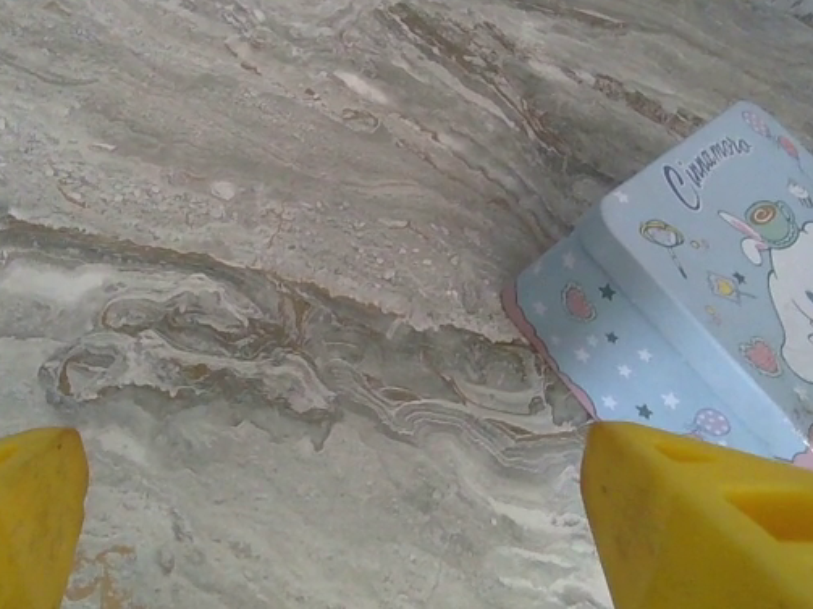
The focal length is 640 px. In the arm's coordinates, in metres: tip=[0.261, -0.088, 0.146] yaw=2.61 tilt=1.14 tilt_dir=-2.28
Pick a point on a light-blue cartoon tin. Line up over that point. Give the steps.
Light-blue cartoon tin: pixel (679, 310)
Spot straight below the gripper: (178, 587)
Offset right in the image ~ 0.157 m
Offset up in the image ~ 0.086 m
Image right, in the arm's axes = (cos(yaw), sin(yaw)) = (cos(2.61), sin(2.61)) = (-0.862, 0.507)
Image up, in the arm's axes = (-sin(yaw), cos(yaw)) = (-0.507, -0.862)
Move = offset right * image right + offset up * image up = 0.157 * (-0.862, 0.507) + 0.086 * (-0.507, -0.862) = (-0.179, 0.005) m
New position = tip + move = (0.261, -0.088) + (-0.179, 0.005) = (0.082, -0.083) m
Distance to move = sqrt((-0.179)**2 + 0.005**2) = 0.179 m
Already lined up (within 0.02 m)? 0.179 >= 0.02, so no
